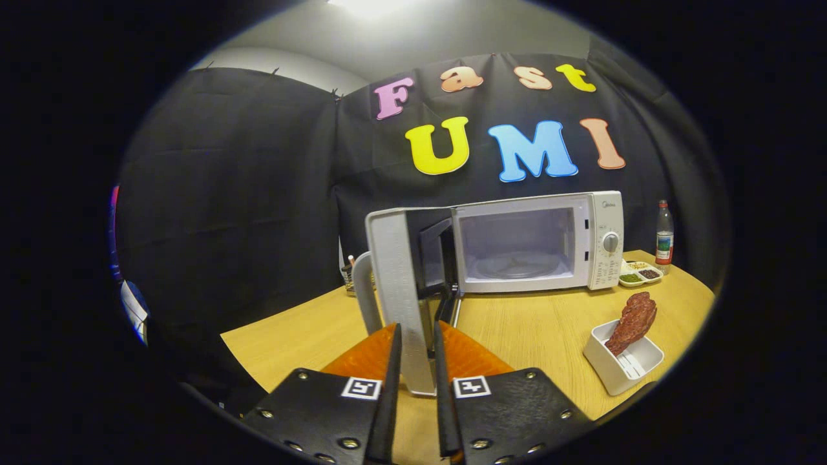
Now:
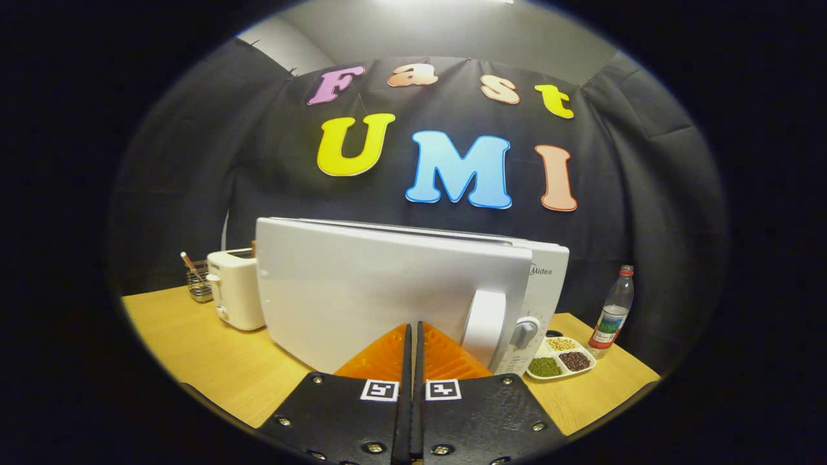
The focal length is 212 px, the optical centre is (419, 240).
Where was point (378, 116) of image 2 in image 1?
[453, 120]
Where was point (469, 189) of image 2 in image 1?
[545, 165]
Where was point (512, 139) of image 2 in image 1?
[561, 119]
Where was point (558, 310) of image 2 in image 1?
[630, 250]
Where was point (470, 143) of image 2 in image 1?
[533, 129]
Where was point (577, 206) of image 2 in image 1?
[625, 162]
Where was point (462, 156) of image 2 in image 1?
[531, 141]
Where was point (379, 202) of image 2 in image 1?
[480, 188]
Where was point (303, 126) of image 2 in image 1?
[386, 138]
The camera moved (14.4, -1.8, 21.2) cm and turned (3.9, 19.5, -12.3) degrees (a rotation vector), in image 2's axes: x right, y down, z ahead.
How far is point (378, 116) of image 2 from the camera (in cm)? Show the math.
Match in image 1: (453, 120)
Lens distortion: too large to triangulate
Depth by eye ≈ 66.5 cm
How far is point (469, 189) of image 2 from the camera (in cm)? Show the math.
Match in image 1: (545, 165)
Lens distortion: too large to triangulate
Depth by eye ≈ 62.4 cm
